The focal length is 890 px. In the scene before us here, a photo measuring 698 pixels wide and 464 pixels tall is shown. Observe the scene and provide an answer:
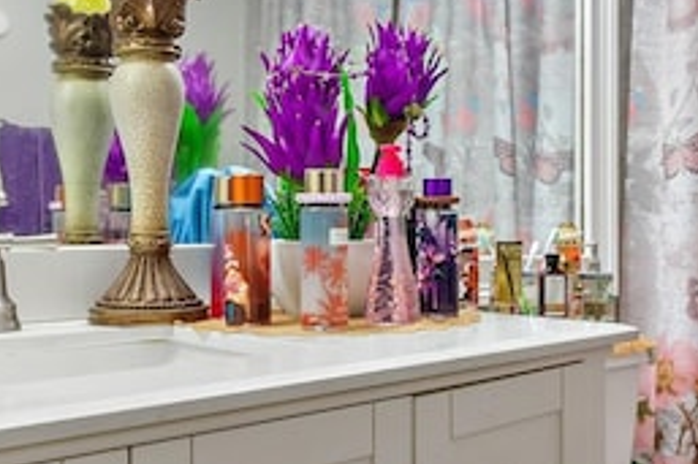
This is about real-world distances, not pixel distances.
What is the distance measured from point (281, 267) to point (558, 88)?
39.7 inches

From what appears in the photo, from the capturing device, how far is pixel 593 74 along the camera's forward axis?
6.62 ft

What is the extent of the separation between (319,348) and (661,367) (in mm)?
1175

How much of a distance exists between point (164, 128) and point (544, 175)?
996mm

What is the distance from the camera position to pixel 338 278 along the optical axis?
1.18 meters

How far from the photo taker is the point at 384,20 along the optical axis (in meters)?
1.68

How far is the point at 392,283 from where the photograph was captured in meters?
1.21

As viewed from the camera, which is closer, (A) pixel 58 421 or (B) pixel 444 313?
(A) pixel 58 421

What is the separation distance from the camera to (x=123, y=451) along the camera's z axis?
694 mm

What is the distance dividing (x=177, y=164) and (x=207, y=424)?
28.2 inches

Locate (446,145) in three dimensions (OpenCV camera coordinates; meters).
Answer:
(0.21, -0.18, 1.84)

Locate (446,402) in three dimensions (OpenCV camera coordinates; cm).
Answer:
(10, 18, 93)

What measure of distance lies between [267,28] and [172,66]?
287 mm

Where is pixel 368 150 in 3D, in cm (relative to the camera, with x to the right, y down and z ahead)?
(4, -14, 156)

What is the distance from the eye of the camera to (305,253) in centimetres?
119

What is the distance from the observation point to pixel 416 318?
1.23 meters

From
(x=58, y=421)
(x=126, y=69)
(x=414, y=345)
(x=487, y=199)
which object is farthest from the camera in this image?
(x=487, y=199)

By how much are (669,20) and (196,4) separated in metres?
1.09

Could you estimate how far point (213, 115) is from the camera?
1.43 meters

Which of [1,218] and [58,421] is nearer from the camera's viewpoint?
[58,421]

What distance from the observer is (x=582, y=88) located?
2018 millimetres

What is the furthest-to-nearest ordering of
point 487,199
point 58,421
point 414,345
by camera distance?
point 487,199, point 414,345, point 58,421

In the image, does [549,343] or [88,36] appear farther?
[88,36]
